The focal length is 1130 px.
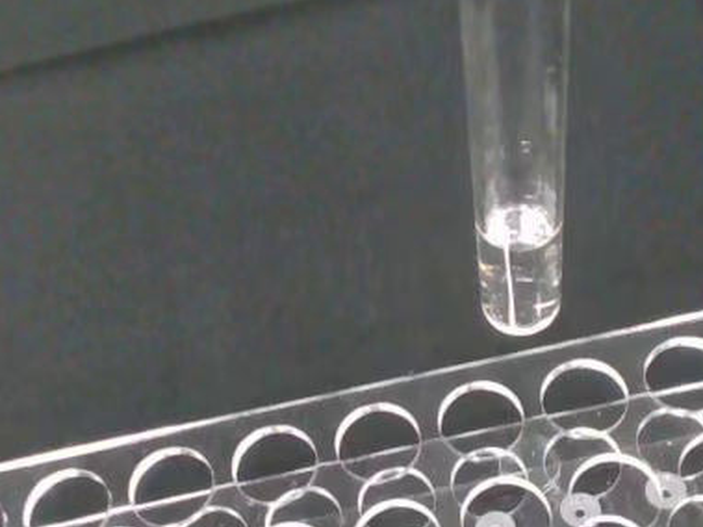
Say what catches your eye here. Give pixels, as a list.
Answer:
- test tube (514, 138)

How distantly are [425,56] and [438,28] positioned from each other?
0.015 meters

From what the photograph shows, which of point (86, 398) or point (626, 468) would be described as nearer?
point (626, 468)

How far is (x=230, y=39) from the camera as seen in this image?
1.462 ft

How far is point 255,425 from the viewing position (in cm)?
26.6

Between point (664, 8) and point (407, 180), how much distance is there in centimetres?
11.9

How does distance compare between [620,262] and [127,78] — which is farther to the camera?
[127,78]

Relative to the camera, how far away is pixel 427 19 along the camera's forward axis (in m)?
0.435

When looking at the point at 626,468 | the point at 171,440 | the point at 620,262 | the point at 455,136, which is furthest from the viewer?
the point at 455,136

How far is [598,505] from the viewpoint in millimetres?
304

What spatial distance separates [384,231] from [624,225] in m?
0.079

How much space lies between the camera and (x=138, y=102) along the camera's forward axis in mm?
433

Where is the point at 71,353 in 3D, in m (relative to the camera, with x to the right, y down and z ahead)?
(-0.091, 0.029, 0.372)

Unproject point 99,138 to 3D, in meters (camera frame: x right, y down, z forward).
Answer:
(-0.093, -0.046, 0.426)

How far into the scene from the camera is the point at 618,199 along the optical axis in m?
0.373

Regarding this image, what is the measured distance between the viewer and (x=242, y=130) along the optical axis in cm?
41.7

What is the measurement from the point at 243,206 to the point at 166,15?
0.351ft

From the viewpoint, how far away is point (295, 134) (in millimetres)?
412
